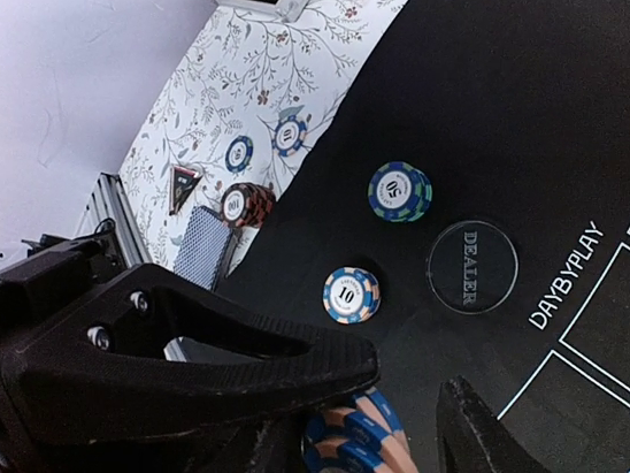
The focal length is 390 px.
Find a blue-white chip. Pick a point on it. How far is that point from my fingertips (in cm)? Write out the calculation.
Where the fingertips would meet: at (369, 395), depth ≈ 9.3 cm
Blue-white chip: at (240, 150), depth ≈ 38.9 cm
Forward = object depth − fingertip depth = 38.9 − 9.3 = 29.6 cm
Right of the fingertips ≈ -12.8 cm
Down from the fingertips ≈ -9.8 cm
Distance = √(forward² + right² + down²) = √(29.6² + (-12.8)² + (-9.8)²) = 33.7 cm
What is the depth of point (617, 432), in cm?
17.0
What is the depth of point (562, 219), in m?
0.222
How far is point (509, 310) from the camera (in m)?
0.226
